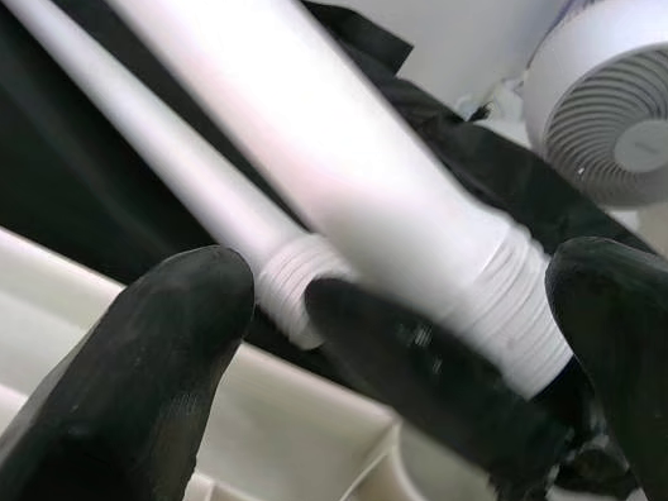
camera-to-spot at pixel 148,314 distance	7.0 cm
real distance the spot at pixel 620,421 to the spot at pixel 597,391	0.9 cm
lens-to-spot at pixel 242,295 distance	9.2 cm
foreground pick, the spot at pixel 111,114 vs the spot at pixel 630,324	the spot at pixel 630,324
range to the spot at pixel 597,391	8.7 cm
